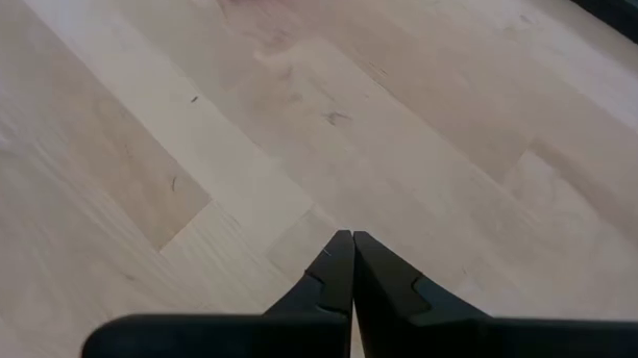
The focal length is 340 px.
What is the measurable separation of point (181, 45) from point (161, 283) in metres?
0.176

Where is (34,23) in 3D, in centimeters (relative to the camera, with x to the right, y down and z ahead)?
(-22.5, -12.3, 26.7)

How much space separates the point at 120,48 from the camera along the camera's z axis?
26.0 cm

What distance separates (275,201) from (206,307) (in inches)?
3.10

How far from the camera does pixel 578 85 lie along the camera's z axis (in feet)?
0.798

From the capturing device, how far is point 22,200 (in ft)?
0.752

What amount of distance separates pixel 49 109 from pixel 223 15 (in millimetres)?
147

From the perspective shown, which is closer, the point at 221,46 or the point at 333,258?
the point at 333,258

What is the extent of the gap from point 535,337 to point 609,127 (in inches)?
10.79

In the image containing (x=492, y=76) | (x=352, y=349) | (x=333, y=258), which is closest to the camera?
(x=333, y=258)

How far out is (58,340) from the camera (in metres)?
0.205

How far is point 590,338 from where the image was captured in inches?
1.38

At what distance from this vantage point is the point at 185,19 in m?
0.266

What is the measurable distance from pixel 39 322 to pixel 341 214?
20.1cm

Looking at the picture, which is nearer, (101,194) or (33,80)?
(101,194)

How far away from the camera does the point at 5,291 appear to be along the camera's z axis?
21.3 cm

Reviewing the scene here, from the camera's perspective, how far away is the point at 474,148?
0.763 feet

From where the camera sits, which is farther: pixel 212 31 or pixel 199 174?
pixel 212 31

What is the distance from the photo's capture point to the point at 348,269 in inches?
2.99

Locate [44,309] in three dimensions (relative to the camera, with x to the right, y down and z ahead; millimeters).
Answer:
(-173, 82, 210)

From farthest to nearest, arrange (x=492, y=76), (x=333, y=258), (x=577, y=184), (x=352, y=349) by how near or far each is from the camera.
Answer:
1. (x=492, y=76)
2. (x=577, y=184)
3. (x=352, y=349)
4. (x=333, y=258)

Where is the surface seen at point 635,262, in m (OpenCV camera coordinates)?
(0.199, 0.053, 0.210)

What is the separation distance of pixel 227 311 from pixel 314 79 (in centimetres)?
16.9
